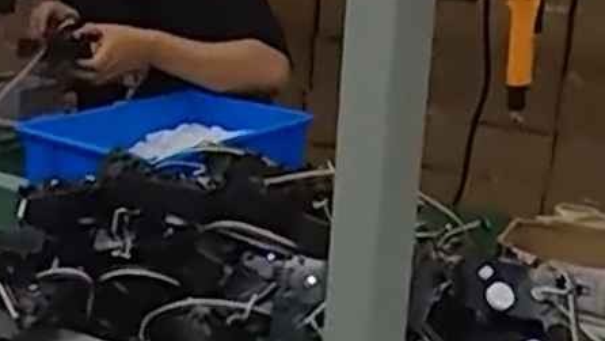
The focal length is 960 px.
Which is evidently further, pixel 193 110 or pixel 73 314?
pixel 193 110

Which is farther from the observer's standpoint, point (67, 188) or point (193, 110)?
point (193, 110)

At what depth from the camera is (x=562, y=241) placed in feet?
3.880

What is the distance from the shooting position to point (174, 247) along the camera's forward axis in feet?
3.231

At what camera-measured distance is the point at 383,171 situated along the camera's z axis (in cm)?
70.9

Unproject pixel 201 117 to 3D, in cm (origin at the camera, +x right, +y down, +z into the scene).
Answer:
(-17.1, -9.0, 162.9)

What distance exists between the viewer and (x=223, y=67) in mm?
1735

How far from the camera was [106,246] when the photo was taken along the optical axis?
100.6 cm

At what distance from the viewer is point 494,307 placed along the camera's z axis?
91.5 centimetres

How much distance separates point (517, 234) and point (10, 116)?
896 millimetres

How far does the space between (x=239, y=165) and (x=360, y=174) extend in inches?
13.51

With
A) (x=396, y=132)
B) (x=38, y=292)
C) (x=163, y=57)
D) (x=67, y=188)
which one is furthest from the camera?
(x=163, y=57)

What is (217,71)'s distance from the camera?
1732 millimetres

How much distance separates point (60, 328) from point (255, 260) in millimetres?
202

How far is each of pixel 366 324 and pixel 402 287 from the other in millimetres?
41

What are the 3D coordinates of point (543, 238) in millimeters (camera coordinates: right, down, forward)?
(299, 84, 1181)

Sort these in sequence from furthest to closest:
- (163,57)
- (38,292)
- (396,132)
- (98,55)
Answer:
(163,57) > (98,55) > (38,292) > (396,132)

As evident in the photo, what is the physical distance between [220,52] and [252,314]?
2.871 ft

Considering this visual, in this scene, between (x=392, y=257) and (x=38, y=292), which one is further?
(x=38, y=292)

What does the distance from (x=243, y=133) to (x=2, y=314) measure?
2.355ft

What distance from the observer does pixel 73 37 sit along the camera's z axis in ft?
5.199

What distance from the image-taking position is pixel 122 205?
99.9 cm

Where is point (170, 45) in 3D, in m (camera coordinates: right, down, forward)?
(-0.239, -0.226, 1.732)
